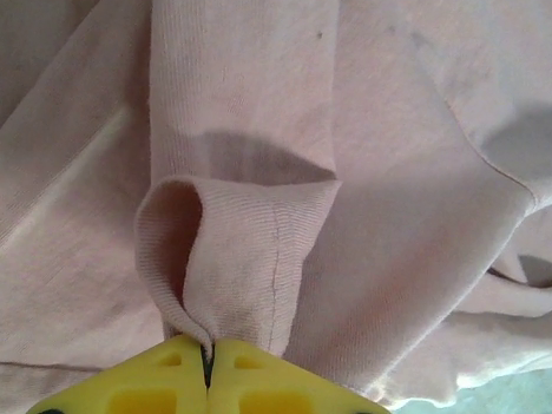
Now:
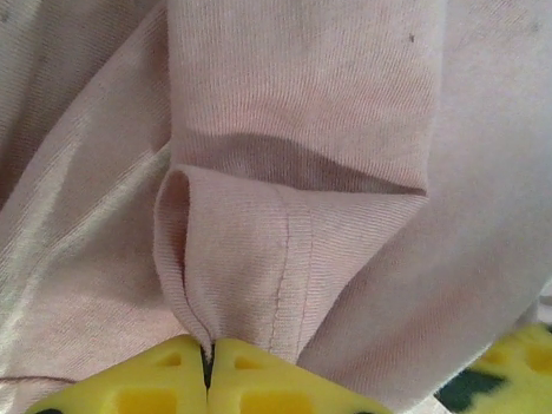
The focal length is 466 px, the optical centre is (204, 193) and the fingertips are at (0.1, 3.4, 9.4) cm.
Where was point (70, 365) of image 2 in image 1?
[16, 350]
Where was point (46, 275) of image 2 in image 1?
out of view
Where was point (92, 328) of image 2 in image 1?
[31, 320]
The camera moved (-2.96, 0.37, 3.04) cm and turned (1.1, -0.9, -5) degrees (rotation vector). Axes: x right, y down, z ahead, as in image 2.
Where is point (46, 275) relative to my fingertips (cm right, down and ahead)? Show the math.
Same point in image 1: out of view, so can't triangulate
Depth ≈ 10.1 cm
Right of the camera = (x − centre x) × depth / focal length = (46 − 204) × 10.1 / 466 = -3.4 cm
Down from the camera = (y − centre y) × depth / focal length = (275 − 193) × 10.1 / 466 = 1.8 cm
Offset = (right, down, depth) − fingertips = (-3.4, 1.8, 10.1) − (0.1, 3.4, 9.4) = (-3.5, -1.6, 0.7) cm
Would closing now pinch that exact spot? maybe
